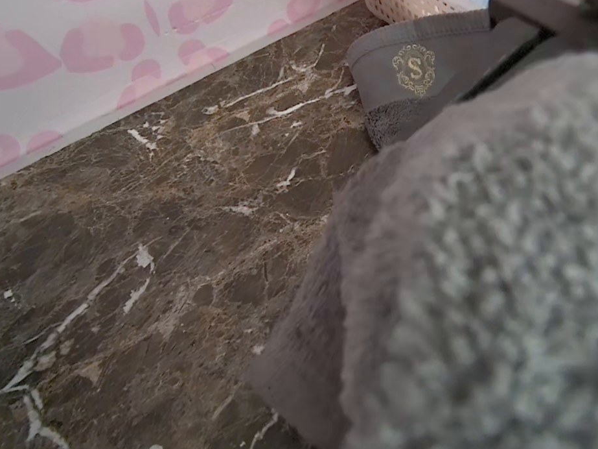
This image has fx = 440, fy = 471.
<question>How far is the spot at [409, 34] located from the gold crest @ [414, 69]? No need to be exact.</question>
<answer>33 millimeters</answer>
<question>which of the spot at [214, 0] and the spot at [245, 390] does the camera see from farther away</question>
<answer>the spot at [214, 0]</answer>
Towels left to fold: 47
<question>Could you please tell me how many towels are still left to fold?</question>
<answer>There are 47 towels left to fold.</answer>
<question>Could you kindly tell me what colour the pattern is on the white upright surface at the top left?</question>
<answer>The pattern is pink.</answer>
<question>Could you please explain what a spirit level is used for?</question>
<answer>A spirit level is used to check whether a surface is perfectly horizontal or vertical.</answer>
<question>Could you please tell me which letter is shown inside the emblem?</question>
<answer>The letter inside the emblem is S.</answer>
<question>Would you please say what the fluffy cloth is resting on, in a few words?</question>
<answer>on a marble-patterned surface</answer>
<question>From the camera's point of view, is the spot at [322, 2] or the gold crest @ [414, 69] farther away?</question>
<answer>the spot at [322, 2]</answer>
